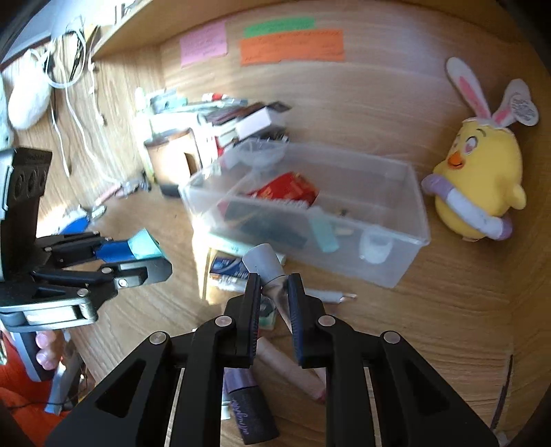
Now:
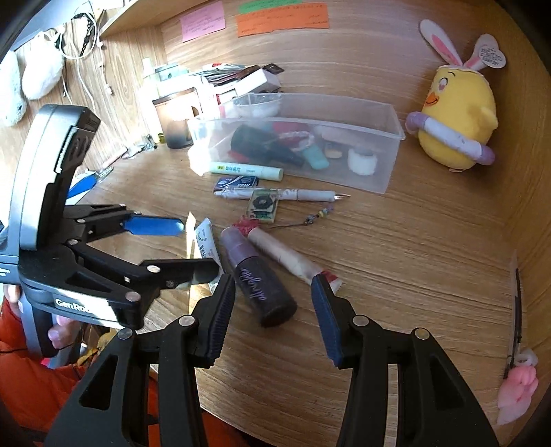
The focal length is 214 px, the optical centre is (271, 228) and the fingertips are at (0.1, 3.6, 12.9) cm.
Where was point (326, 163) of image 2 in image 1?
[336, 246]
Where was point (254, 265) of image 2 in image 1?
[243, 399]
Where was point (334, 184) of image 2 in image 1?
[342, 276]
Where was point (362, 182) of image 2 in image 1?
[373, 272]
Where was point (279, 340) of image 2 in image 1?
out of view
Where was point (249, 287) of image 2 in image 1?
[237, 418]
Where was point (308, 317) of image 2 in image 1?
[300, 430]
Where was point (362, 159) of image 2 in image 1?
[375, 247]
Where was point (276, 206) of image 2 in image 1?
[276, 312]
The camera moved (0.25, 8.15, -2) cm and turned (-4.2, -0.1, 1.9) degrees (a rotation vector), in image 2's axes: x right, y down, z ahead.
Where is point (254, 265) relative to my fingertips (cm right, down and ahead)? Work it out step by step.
Same point in image 1: (243, 399)
Lens distortion: too large to triangulate
Depth by eye ≈ 13.9 cm
Right of the camera = (x - centre x) · depth / focal length = (254 - 271) · 13.9 / 214 = -1.1 cm
Down from the camera = (y - centre y) · depth / focal length = (265 - 228) · 13.9 / 214 = 2.4 cm
From the fingertips = (right, down, depth) - fingertips = (-1.1, 2.4, 13.9) - (0.1, 3.6, 12.9) = (-1.2, -1.2, 1.0) cm
Is that point where the fingertips would close? maybe
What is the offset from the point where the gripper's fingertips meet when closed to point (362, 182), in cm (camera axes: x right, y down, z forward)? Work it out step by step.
Same point in image 1: (373, 272)
Lens distortion: too large to triangulate
Depth by eye ≈ 21.6 cm
Right of the camera ≈ 10.0 cm
Down from the camera ≈ -5.0 cm
From the fingertips = (right, down, depth) - fingertips = (10.0, -5.0, 21.6) - (0.1, 3.6, 12.9) = (9.9, -8.6, 8.7) cm
Is that point where the fingertips would close? no
